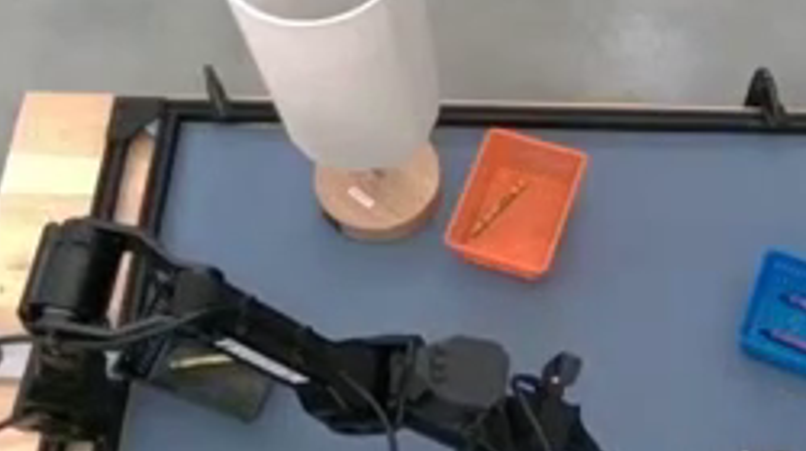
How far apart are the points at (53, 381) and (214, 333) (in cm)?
24.6
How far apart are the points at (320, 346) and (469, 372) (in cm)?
12.1
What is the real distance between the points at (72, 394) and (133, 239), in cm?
24.0
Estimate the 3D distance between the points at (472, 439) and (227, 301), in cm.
24.8
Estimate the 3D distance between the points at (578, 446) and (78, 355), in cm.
42.4
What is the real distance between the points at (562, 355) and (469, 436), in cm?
11.7
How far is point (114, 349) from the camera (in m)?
0.719
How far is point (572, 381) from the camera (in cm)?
91.3
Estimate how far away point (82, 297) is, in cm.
69.7
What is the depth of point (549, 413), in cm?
83.5
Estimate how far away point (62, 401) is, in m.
0.903
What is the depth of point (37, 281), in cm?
69.5
